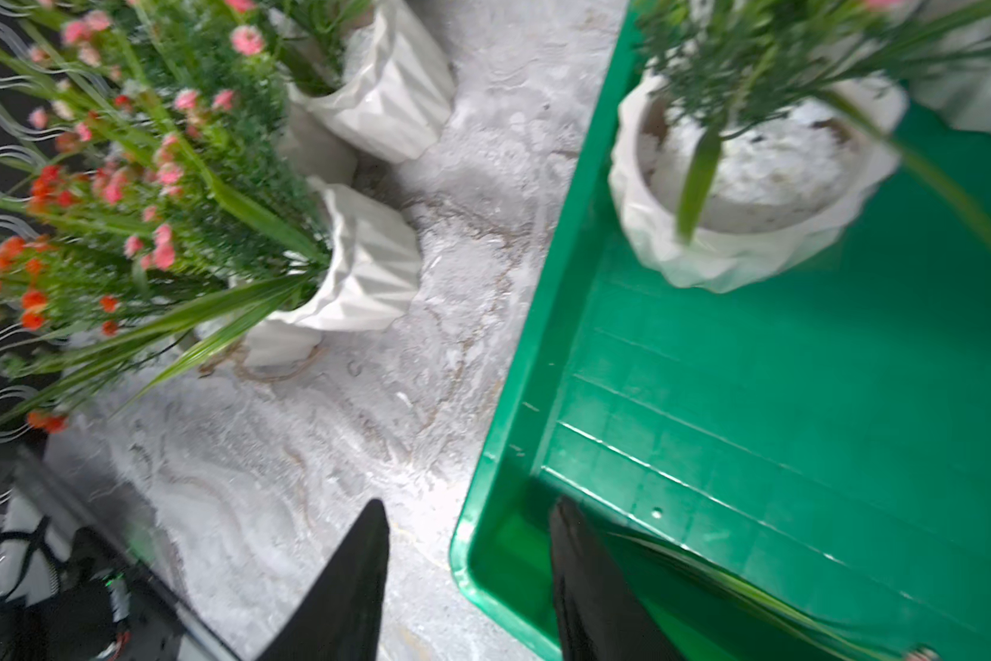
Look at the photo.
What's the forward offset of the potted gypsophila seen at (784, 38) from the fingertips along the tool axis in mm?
50 millimetres
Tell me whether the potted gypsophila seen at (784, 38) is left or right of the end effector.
Right
